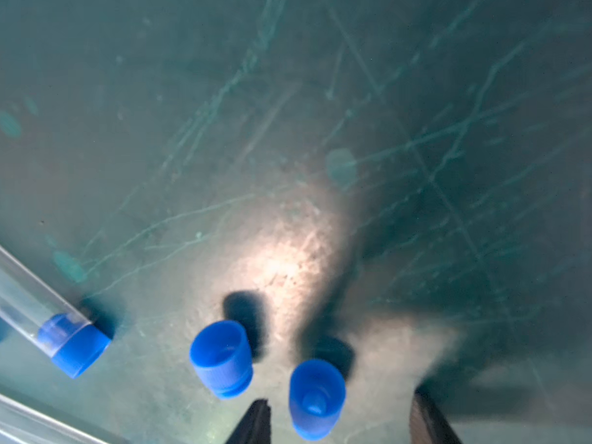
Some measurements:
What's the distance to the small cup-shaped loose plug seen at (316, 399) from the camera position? It's roughly 8.8 cm from the lens.
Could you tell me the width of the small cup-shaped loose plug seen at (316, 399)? Best guess: 1.5 cm.
